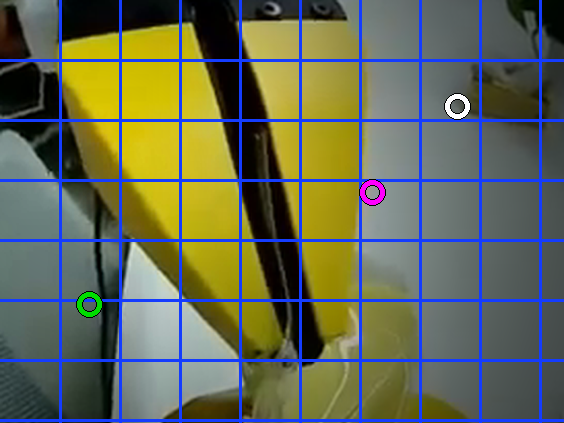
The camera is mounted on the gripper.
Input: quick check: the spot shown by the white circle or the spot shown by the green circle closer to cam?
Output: The spot shown by the green circle
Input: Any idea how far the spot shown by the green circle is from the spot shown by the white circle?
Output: ~58.4 cm
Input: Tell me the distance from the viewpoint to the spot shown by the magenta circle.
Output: ~47.0 cm
